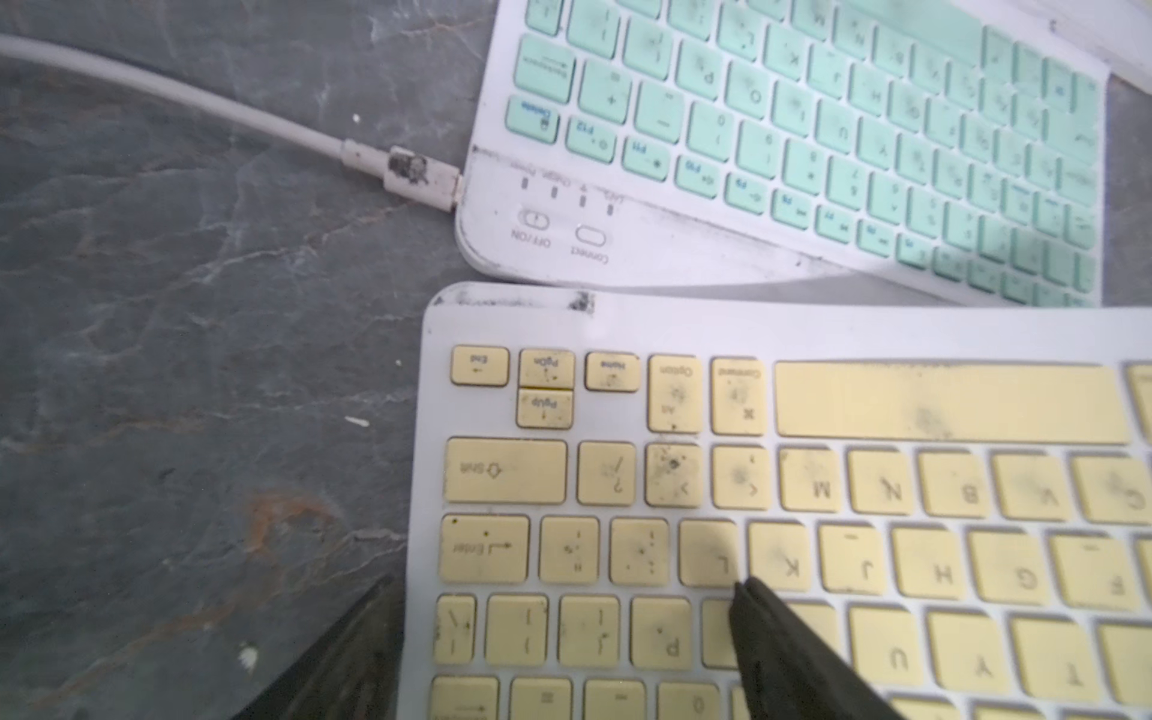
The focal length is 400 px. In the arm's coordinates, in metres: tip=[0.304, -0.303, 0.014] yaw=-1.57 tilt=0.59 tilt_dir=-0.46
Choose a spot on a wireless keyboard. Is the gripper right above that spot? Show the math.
Wireless keyboard: at (902, 461)
Going straight down, the gripper lands at: (572, 591)
Error right in the picture ≈ 0.077 m
Error up in the picture ≈ 0.028 m
Picture right, in the arm's axes = (cos(yaw), sin(yaw)) = (cos(-1.57), sin(-1.57)) = (0.001, -1.000)
Picture up, in the arm's axes = (-sin(yaw), cos(yaw)) = (1.000, 0.001)
Move = error right · picture right + error up · picture up = 0.077 · (0.001, -1.000) + 0.028 · (1.000, 0.001) = (0.028, -0.077) m
Target = tip + move = (0.304, -0.303) + (0.028, -0.077) = (0.332, -0.380) m
Length of the move = √(0.028² + (-0.077)²) = 0.082 m
Lined up (within 0.02 m)? 0.082 ≥ 0.02, so no
